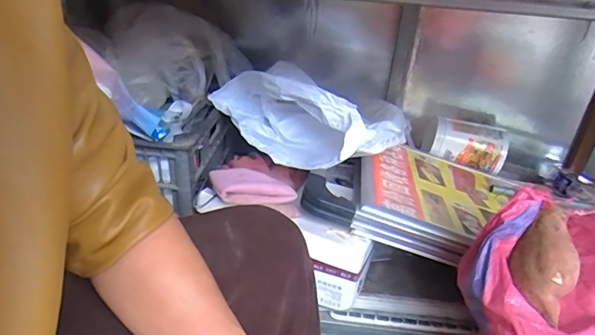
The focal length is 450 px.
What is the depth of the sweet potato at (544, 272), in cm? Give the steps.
Endpoints: (545, 201), (555, 327)
Real size ≈ 15.4 cm
Size in pixels = sqrt((555 - 545)^2 + (327 - 201)^2) = 126 px
Distance from the camera = focal length * real size / size in pixels = 450 * 15.4 / 126 = 55.0 cm
